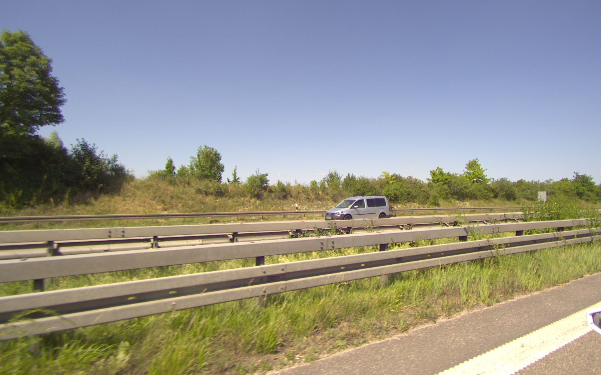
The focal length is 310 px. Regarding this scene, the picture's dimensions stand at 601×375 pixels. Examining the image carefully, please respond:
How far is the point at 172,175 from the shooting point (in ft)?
96.5

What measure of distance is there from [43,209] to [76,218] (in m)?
2.00

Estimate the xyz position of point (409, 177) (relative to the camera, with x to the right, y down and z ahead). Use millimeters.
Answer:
(16827, -1925, 48773)

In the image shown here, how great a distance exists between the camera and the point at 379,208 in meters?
21.0

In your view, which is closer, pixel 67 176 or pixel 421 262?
pixel 421 262

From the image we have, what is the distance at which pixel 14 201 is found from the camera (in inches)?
776

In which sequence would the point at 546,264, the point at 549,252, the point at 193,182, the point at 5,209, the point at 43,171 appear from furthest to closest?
the point at 193,182 → the point at 43,171 → the point at 5,209 → the point at 549,252 → the point at 546,264

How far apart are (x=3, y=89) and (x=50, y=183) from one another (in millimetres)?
6251

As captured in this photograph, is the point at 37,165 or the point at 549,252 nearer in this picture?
the point at 549,252

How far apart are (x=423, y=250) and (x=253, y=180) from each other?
2958 centimetres

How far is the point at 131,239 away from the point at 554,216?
10.3m

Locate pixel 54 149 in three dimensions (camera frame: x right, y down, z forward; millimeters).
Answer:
(-19137, -2970, 23742)

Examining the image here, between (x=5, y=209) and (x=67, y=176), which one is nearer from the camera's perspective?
(x=5, y=209)

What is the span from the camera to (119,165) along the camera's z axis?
27738mm

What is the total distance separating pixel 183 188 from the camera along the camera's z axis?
29070 millimetres

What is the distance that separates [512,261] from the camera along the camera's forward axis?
5.49 meters

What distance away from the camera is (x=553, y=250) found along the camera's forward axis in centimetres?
608

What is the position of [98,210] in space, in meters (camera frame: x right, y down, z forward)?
(-14.68, 1.42, 22.15)

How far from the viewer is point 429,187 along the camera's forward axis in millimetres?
50374

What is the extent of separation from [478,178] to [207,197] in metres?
49.8

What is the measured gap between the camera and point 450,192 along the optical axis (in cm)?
5250

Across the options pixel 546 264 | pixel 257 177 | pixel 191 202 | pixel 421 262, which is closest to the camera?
pixel 421 262

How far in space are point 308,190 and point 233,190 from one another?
978cm
